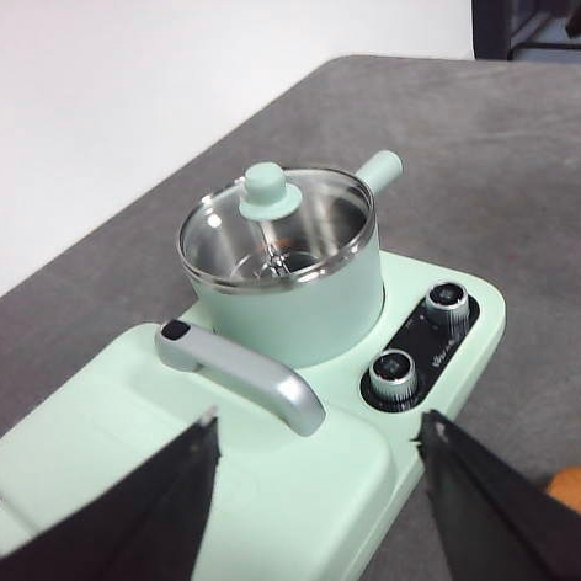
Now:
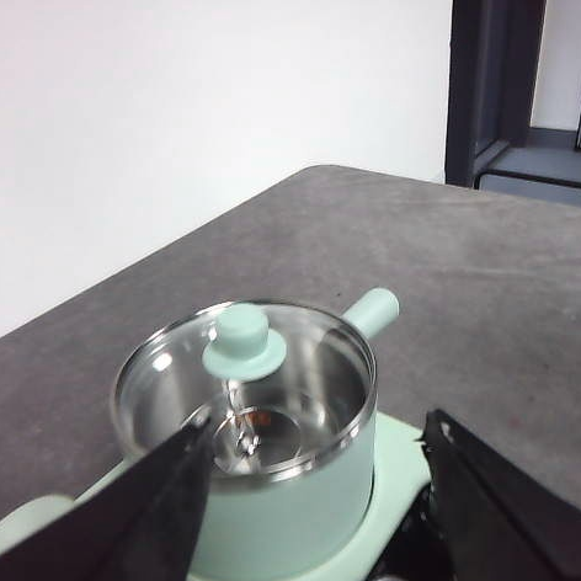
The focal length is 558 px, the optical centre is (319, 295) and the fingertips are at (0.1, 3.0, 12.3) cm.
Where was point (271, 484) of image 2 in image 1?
[297, 284]
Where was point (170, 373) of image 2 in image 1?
[222, 230]
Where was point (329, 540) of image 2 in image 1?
[347, 335]
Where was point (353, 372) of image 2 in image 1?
[358, 213]
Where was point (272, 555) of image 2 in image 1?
[304, 346]
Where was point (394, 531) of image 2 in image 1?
[398, 329]
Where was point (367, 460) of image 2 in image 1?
[375, 280]
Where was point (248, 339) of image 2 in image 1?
[270, 187]
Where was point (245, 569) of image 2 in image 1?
[285, 356]
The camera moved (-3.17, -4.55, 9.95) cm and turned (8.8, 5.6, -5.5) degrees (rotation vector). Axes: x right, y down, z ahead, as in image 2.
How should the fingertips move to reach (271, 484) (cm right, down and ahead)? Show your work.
Same point in image 1: (297, 284)
Lens distortion: small
With the camera's turn undone = (297, 284) rotated by (-8.8, -5.6, 5.5) degrees = (239, 366)
Disparity in y = 366 - 484 = -118 px
Pixels from centre = 366 - 295 = 71 px
Depth = (focal length * move down - pixels from centre * move ahead) / disparity = (558 * (-4.55) - 71 * 9.95) / (-118) = (-2538.9 - 706.45) / (-118) = -3245.35 / (-118) = 27.5 cm
Right of the camera = (x - centre x) * depth / focal length = (271 - 319) * 27.5 / 558 = -2.4 cm
Down from the camera = (y - centre y) * depth / focal length = (484 - 295) * 27.5 / 558 = 9.3 cm
From the fingertips = (right, down, depth) - fingertips = (-2.4, 9.3, 27.5) - (0.1, 3.0, 12.3) = (-2.5, 6.3, 15.2) cm
Would closing now pinch that exact spot? no
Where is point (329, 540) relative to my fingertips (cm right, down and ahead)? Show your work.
Same point in image 1: (347, 335)
Lens distortion: small
With the camera's turn undone = (347, 335) rotated by (-8.8, -5.6, 5.5) degrees = (284, 423)
Disparity in y = 423 - 540 = -117 px
Pixels from centre = 423 - 295 = 128 px
Depth = (focal length * move down - pixels from centre * move ahead) / disparity = (558 * (-4.55) - 128 * 9.95) / (-117) = (-2538.9 - 1273.6) / (-117) = -3812.5 / (-117) = 32.6 cm
Right of the camera = (x - centre x) * depth / focal length = (329 - 319) * 32.6 / 558 = 0.6 cm
Down from the camera = (y - centre y) * depth / focal length = (540 - 295) * 32.6 / 558 = 14.3 cm
From the fingertips = (right, down, depth) - fingertips = (0.6, 14.3, 32.6) - (0.1, 3.0, 12.3) = (0.5, 11.3, 20.3) cm
Would closing now pinch that exact spot? no
